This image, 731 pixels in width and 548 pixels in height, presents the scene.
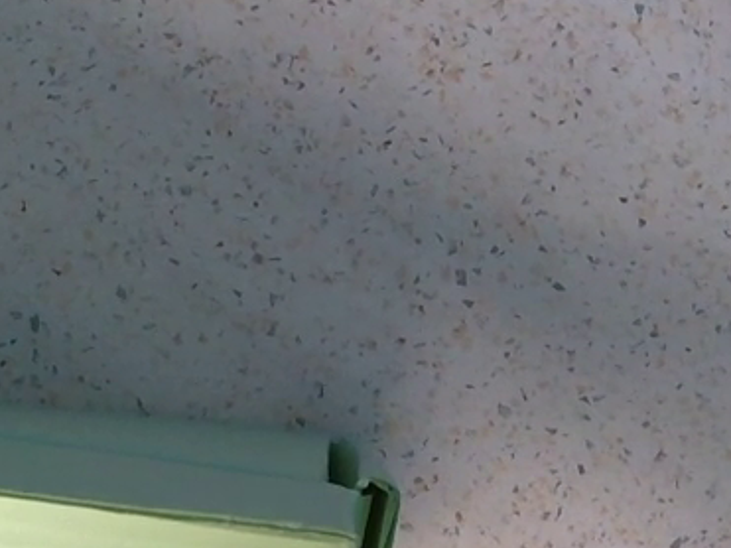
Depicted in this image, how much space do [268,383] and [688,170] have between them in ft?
0.453

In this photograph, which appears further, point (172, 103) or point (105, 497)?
point (172, 103)

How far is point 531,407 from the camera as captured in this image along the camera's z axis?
0.724 ft

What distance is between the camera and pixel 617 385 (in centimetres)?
22.3

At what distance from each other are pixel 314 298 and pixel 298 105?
0.057 m

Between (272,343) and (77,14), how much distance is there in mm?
114

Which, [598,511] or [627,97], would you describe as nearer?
[598,511]

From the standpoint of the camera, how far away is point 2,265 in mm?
222

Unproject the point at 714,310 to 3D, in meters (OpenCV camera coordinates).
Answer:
(0.101, 0.011, 0.227)

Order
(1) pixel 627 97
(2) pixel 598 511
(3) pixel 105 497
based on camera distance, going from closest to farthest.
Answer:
(3) pixel 105 497, (2) pixel 598 511, (1) pixel 627 97

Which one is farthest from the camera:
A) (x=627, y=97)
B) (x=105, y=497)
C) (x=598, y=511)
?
(x=627, y=97)

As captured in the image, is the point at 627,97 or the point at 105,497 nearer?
the point at 105,497

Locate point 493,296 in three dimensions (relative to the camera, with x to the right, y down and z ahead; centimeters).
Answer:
(3.7, 0.7, 22.6)

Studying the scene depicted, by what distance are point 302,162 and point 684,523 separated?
15.2cm

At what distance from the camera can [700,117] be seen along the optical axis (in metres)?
0.236

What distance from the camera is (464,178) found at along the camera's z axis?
0.757 ft

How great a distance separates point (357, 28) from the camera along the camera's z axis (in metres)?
0.237

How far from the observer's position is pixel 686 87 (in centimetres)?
23.8

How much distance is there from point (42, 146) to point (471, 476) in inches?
6.21

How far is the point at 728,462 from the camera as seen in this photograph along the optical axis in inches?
8.66

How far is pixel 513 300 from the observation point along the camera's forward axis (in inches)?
8.88

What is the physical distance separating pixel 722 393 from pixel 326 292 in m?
0.118

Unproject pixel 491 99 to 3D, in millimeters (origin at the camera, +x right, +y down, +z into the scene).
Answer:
(37, -51, 235)
